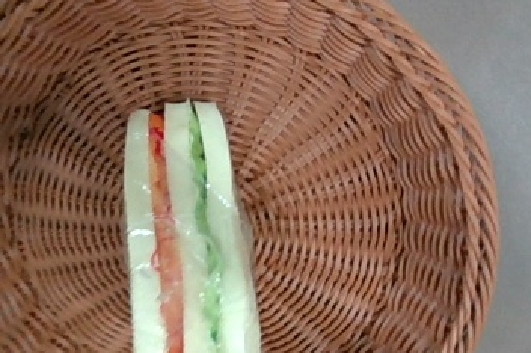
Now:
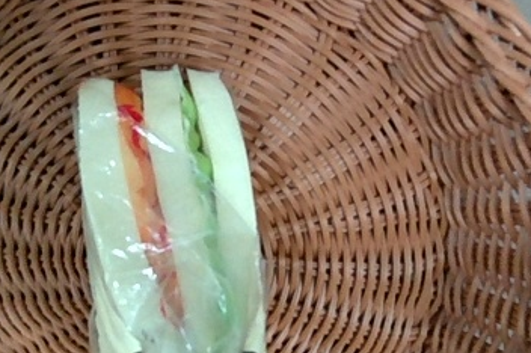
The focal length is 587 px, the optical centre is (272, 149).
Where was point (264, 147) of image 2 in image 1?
[262, 142]
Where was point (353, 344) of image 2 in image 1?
[340, 280]
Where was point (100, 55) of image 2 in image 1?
[141, 87]
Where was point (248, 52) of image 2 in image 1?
[245, 76]
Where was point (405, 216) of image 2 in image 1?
[368, 183]
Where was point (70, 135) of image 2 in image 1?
[123, 145]
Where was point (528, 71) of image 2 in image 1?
[432, 76]
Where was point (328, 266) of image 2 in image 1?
[315, 223]
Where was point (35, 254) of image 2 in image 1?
[106, 232]
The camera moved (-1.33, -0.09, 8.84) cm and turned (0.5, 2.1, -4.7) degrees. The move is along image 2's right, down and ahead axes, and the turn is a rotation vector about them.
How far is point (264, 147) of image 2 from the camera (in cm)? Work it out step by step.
Match in image 1: (262, 142)
Lens distortion: small
Corrected for the turn = (262, 142) rotated by (-0.5, -2.1, 4.7) degrees = (241, 145)
Shift in x = 241 − 264 = -23 px
Pixels from centre = 241 − 272 = -31 px
Depth = (focal length × move right − pixels from centre × move ahead) ÷ shift = (587 × (-1.33) − (-31) × 8.84) ÷ (-23) = (-780.71 − (-274.04)) ÷ (-23) = -506.67 ÷ (-23) = 22.0 cm
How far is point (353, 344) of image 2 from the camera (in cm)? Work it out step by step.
Match in image 1: (340, 280)
Lens distortion: small
Corrected for the turn = (340, 280) rotated by (-0.5, -2.1, 4.7) degrees = (307, 289)
Shift in y = 289 − 344 = -55 px
Pixels from centre = 289 − 149 = 140 px
Depth = (focal length × move down − pixels from centre × move ahead) ÷ shift = (587 × (-0.09) − 140 × 8.84) ÷ (-55) = (-52.83 − 1237.6) ÷ (-55) = -1290.43 ÷ (-55) = 23.5 cm
